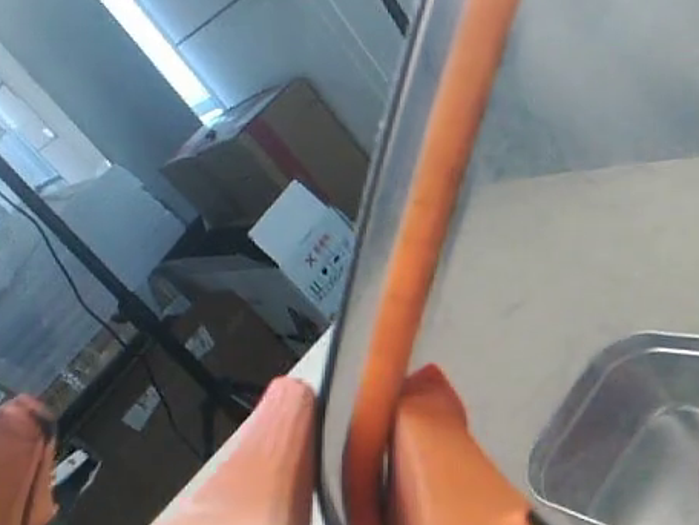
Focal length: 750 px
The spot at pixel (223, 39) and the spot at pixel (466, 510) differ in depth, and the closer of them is the spot at pixel (466, 510).
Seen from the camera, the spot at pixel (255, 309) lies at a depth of 2.2 metres.
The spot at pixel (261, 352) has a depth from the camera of 2.2 metres.
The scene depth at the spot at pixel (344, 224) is 1.9 metres.
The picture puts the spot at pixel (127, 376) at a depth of 2.0 metres.
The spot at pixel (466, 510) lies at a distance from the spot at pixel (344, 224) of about 1.9 metres.
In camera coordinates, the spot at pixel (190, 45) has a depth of 2.3 metres.
